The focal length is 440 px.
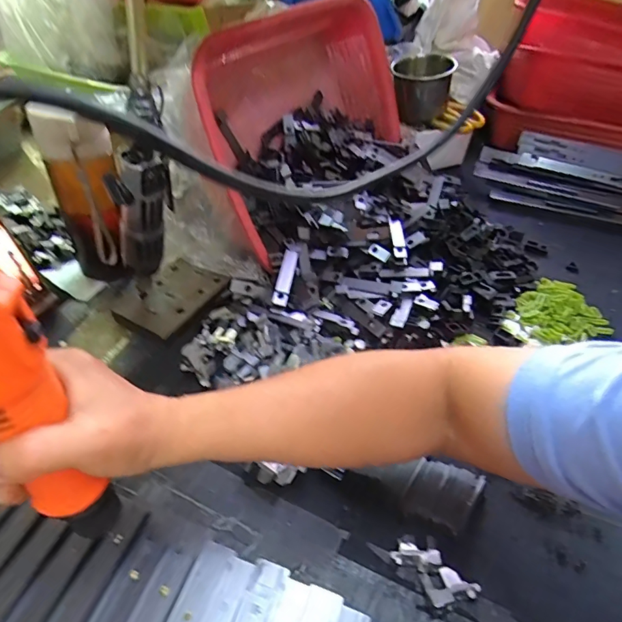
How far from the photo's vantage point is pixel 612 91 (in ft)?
2.37

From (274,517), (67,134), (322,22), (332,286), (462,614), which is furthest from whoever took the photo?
(322,22)

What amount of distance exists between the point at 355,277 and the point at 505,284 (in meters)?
0.19

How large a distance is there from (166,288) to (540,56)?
2.166 feet

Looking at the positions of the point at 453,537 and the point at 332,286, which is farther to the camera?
the point at 332,286

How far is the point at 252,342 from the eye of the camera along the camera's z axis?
46.3cm

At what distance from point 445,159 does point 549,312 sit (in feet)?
1.31

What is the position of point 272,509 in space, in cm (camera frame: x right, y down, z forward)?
(-3.2, 16.5, 36.7)

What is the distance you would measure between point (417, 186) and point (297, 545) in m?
0.49

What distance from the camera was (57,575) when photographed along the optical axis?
0.32m

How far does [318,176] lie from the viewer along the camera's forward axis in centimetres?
59.8

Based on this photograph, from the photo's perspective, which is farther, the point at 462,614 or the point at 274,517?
the point at 274,517

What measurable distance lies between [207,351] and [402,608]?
29.3 centimetres

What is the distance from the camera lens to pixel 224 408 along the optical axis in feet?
0.88

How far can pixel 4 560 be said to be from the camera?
32.1cm

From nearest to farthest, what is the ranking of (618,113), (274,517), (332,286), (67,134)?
1. (274,517)
2. (67,134)
3. (332,286)
4. (618,113)

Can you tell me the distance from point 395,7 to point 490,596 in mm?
861

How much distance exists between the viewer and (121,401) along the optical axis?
0.24m

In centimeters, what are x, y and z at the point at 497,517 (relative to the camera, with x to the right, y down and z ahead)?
(14.9, 16.5, 35.4)

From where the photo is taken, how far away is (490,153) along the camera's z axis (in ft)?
2.68

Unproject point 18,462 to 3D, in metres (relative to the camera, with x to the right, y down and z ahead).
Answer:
(-0.127, 0.066, 0.192)

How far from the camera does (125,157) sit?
36.8cm

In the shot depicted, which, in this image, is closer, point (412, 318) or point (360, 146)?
point (412, 318)
